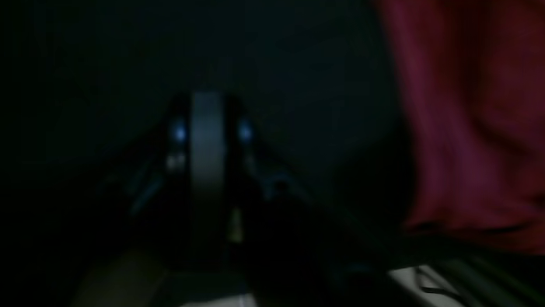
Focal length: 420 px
Query: Is distance camera to the surface at (477, 283) smaller than 28cm? Write 1 for yes and 0 for no.
Result: 0
Query: How long would a straight line from the surface at (221, 126) to the surface at (414, 174) be (centimetres)? Reply in plain English.
Result: The Euclidean distance from the surface at (221, 126) to the surface at (414, 174) measures 19.2cm.
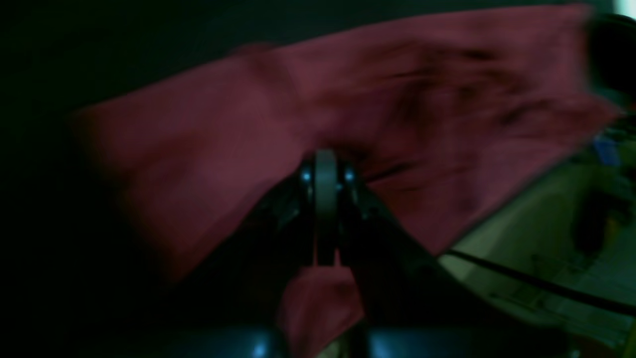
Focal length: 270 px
Query: Is distance camera to the surface at (102, 37) smaller than 30cm? Write 1 for yes and 0 for no.
Result: 1
Query: How long would a straight line from the surface at (102, 37) to the surface at (428, 143) be (centimetres)? Reply in plain English.
Result: The Euclidean distance from the surface at (102, 37) to the surface at (428, 143) measures 22.6cm.
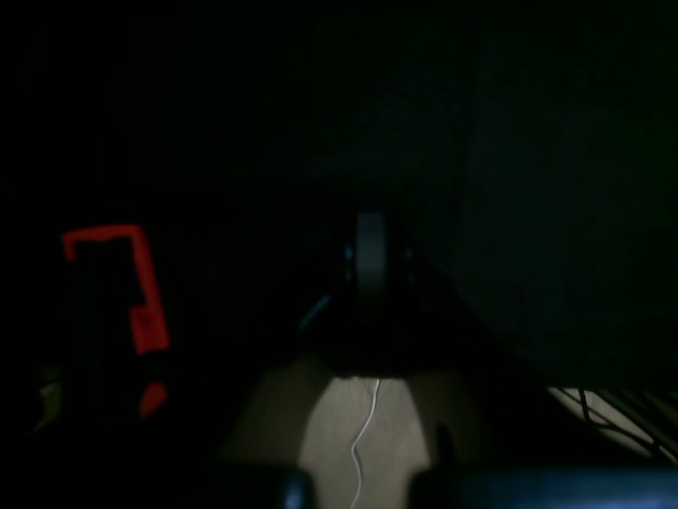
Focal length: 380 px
Query: Is distance camera to the surface at (542, 293) smaller than 40cm? Write 1 for yes and 0 for no.
Result: 1
Query: How long would a straight line from the surface at (153, 309) to the surface at (654, 201) be (centimetres)? Reply in plain English.
Result: The Euclidean distance from the surface at (153, 309) to the surface at (654, 201) measures 22.9cm.
